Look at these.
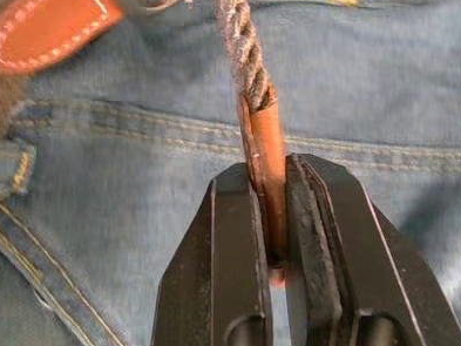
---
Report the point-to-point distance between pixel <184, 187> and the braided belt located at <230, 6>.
3.5 inches
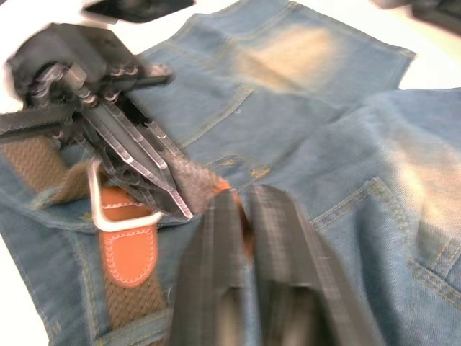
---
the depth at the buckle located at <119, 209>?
6.8 inches
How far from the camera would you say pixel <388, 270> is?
8.2 inches
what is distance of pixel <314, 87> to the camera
13.2 inches
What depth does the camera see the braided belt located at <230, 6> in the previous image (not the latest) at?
3.4 inches
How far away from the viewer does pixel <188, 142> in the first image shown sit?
6.5 inches
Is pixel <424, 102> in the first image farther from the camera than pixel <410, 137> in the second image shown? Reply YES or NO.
NO
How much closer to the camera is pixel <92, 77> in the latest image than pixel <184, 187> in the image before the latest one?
1.8 inches
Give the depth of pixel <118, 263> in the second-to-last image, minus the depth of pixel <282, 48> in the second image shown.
-8.8 inches
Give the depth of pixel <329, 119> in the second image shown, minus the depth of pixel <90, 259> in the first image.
6.0 inches
